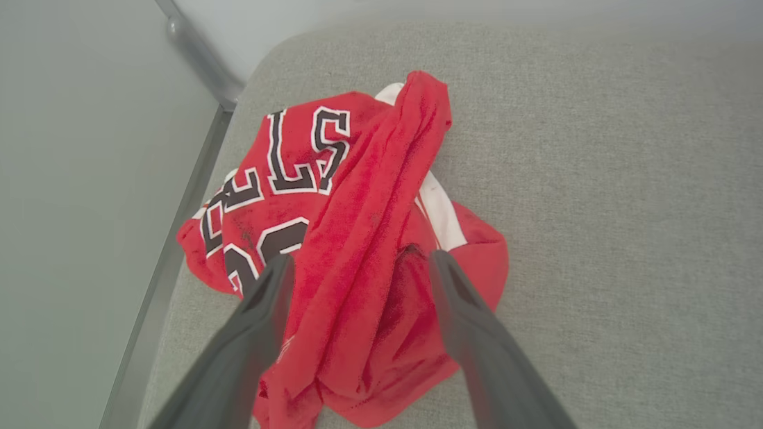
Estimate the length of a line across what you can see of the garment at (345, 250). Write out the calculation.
True size: about 19.2 cm
Endpoints: (291, 108), (405, 407)
Apparent size = sqrt((405 - 291)^2 + (407 - 108)^2) = 320 px
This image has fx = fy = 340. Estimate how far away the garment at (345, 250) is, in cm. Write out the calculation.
Depth = focal length * true size / apparent size = 340 * 19.2 / 320 = 20.4 cm
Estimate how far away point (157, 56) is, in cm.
50.6
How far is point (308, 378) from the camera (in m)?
0.180
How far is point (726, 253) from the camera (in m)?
0.211
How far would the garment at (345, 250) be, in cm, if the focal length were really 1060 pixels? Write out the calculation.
Depth = focal length * true size / apparent size = 1060 * 19.2 / 320 = 63.6 cm
